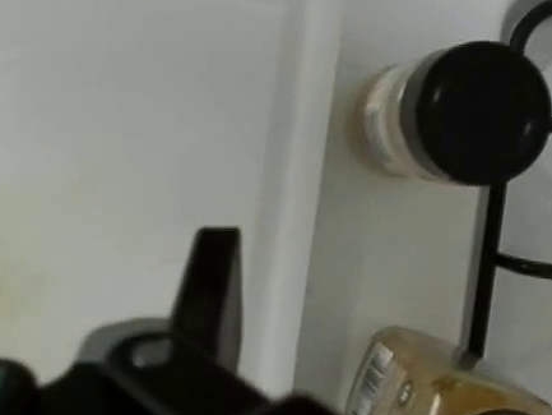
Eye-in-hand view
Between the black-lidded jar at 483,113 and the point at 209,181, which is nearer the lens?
I'd say the black-lidded jar at 483,113.

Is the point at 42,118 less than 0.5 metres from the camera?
Yep

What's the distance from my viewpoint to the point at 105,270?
I'd say 34.1 centimetres.

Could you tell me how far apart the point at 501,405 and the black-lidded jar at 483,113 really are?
9.4 centimetres

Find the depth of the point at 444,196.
That's 40.5 centimetres.

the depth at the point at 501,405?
Around 30.1 centimetres.

